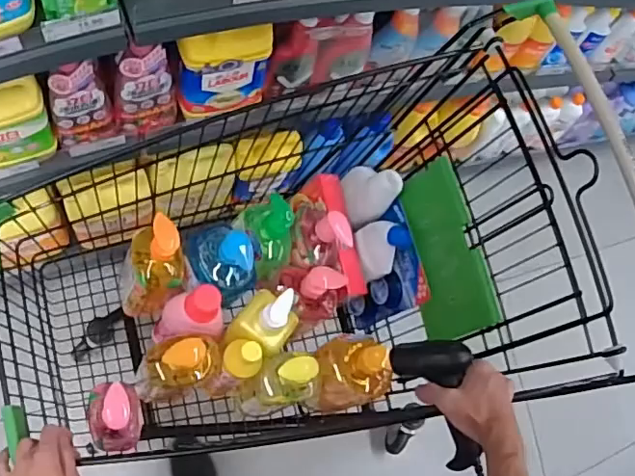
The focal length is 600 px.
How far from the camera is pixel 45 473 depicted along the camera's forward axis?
53.2 centimetres

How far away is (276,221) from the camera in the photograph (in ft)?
2.825

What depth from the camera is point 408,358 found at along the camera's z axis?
0.674 m

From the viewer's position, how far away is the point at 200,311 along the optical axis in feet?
2.520

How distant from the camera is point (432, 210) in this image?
92.6 centimetres

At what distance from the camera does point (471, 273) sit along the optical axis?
0.866m

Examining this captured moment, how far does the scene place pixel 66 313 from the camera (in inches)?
36.60
